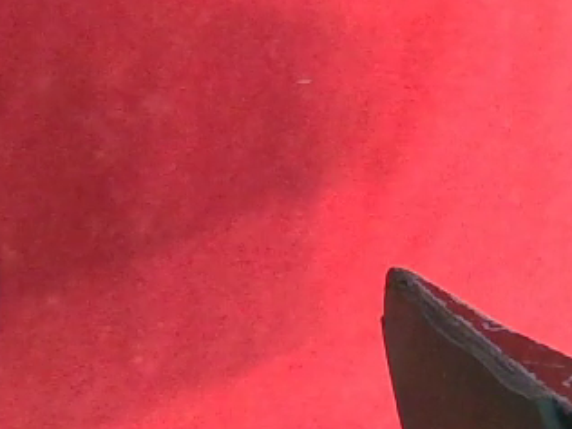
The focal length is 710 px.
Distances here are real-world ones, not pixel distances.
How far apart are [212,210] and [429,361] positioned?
0.239 ft

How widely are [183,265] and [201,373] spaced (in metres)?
0.038

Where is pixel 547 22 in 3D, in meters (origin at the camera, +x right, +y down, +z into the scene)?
(0.075, -0.056, 0.212)

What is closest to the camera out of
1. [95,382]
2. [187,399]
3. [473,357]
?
[473,357]

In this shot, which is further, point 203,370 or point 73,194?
point 203,370

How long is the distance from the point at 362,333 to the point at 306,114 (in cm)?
8.2

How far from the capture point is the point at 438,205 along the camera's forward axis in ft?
0.726

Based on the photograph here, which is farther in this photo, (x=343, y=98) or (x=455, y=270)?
(x=455, y=270)

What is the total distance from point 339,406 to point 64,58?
152 millimetres

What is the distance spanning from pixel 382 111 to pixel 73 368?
0.104 metres

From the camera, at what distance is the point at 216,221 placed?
177 millimetres

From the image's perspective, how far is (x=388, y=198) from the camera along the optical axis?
0.207 m

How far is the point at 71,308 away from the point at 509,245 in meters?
0.154

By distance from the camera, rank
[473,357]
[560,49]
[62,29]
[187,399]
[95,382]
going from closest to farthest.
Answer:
[473,357] < [62,29] < [95,382] < [187,399] < [560,49]

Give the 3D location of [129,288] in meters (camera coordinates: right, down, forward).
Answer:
(-0.039, 0.018, 0.171)

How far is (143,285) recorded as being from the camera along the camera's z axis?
0.569 feet

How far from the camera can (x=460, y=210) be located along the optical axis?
0.748 feet

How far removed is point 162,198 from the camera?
6.50 inches

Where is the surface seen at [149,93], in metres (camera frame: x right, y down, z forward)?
(-0.030, -0.026, 0.152)

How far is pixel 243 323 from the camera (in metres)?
0.198

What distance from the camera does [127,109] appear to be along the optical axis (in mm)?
150

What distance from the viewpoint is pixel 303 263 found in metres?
0.200

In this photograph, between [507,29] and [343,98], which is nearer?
[343,98]
